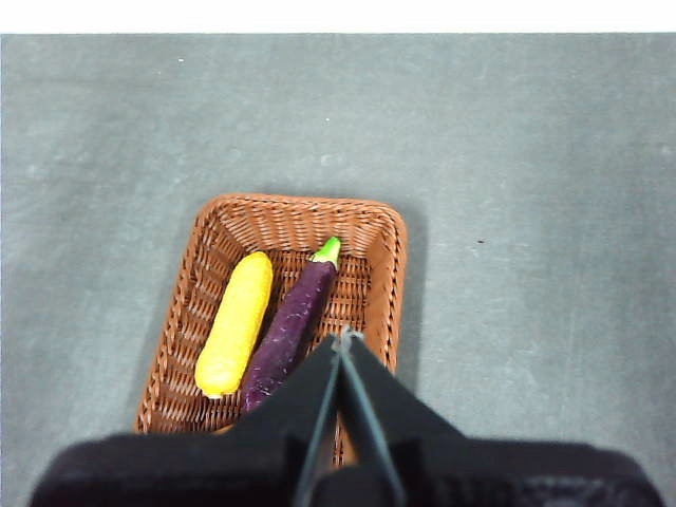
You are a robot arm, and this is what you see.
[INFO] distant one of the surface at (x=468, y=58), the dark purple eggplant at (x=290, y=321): surface at (x=468, y=58)
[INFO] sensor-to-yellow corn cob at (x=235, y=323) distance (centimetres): 40.9
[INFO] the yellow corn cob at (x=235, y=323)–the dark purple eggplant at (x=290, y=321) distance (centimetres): 4.8
